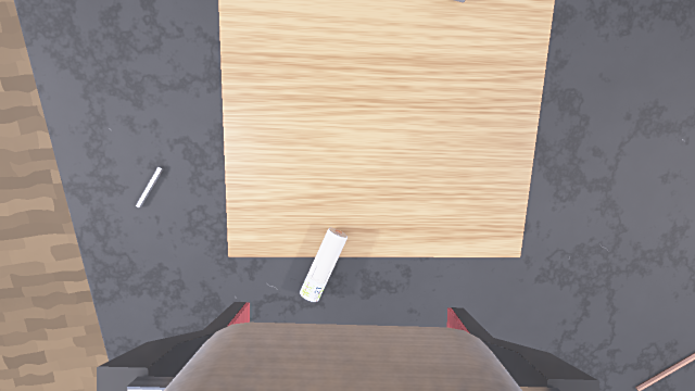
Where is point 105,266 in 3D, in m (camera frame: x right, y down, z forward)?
(-0.212, 0.062, 0.364)

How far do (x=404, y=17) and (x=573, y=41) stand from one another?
0.476ft

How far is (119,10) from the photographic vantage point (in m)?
0.318

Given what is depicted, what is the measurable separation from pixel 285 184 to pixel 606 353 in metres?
0.365

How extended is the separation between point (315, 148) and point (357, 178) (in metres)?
0.045

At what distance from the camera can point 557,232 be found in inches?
15.22

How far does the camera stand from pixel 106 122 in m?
0.336

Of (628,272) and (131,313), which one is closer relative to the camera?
(131,313)

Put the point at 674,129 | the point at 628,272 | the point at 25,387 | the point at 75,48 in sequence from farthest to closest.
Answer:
the point at 25,387
the point at 628,272
the point at 674,129
the point at 75,48

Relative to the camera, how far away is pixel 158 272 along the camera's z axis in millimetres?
368

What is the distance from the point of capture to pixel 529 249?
38.8 centimetres

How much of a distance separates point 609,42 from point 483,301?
0.252m

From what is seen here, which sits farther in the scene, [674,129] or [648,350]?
[648,350]

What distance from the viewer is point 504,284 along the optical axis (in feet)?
1.296

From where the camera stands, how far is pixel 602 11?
343 millimetres

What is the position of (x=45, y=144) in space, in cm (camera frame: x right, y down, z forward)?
(-89.1, -14.9, 122.3)

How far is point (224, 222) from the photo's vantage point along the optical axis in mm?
362
